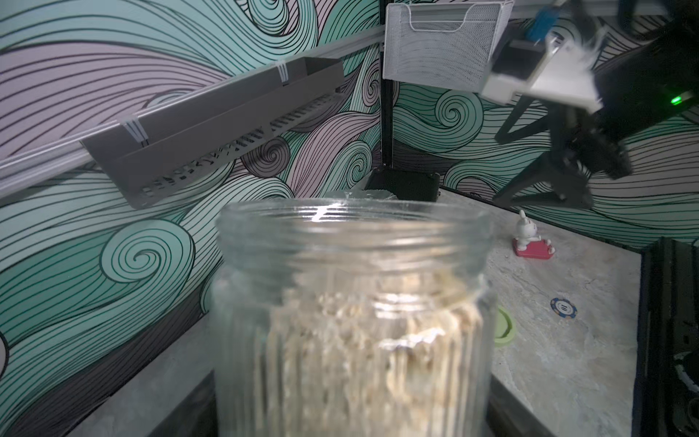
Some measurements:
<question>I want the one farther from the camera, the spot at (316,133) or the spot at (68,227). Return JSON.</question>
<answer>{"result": "spot at (316,133)"}</answer>
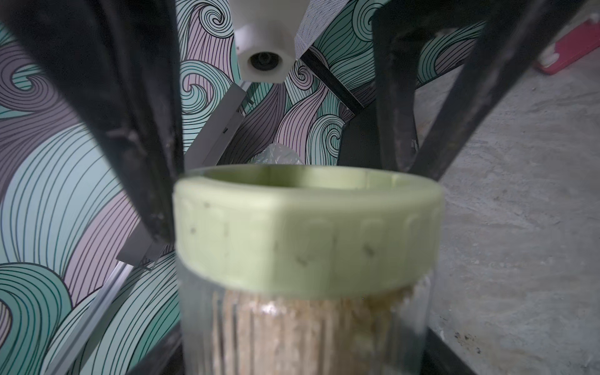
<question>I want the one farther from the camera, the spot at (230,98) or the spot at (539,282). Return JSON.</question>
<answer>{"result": "spot at (230,98)"}</answer>
